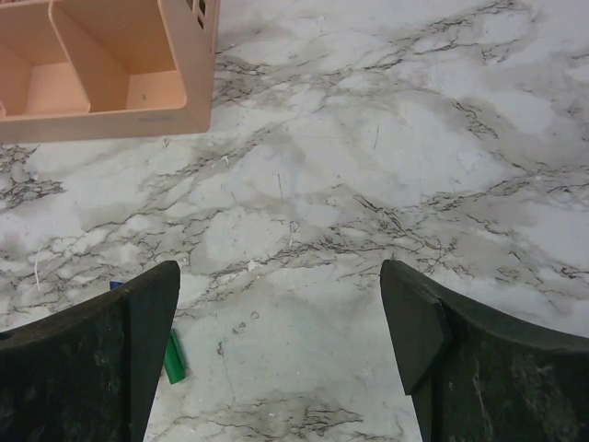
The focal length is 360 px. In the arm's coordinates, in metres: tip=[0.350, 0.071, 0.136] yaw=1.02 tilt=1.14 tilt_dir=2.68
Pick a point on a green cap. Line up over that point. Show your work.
Green cap: pixel (173, 358)
Spot straight below the gripper: (316, 287)
Gap right in the image ≈ -0.107 m
Gap up in the image ≈ -0.050 m
Image right, in the arm's axes = (cos(yaw), sin(yaw)) = (cos(1.02), sin(1.02)) = (0.523, 0.852)
Image up, in the arm's axes = (-sin(yaw), cos(yaw)) = (-0.852, 0.523)
Move = gap right * image right + gap up * image up = -0.107 * (0.523, 0.852) + (-0.050) * (-0.852, 0.523) = (-0.013, -0.117) m
Target = tip + move = (0.350, 0.071) + (-0.013, -0.117) = (0.337, -0.046) m
Length of the move = sqrt((-0.013)^2 + (-0.117)^2) = 0.118 m
Lined up before the move (within 0.02 m)? 0.118 >= 0.02, so no
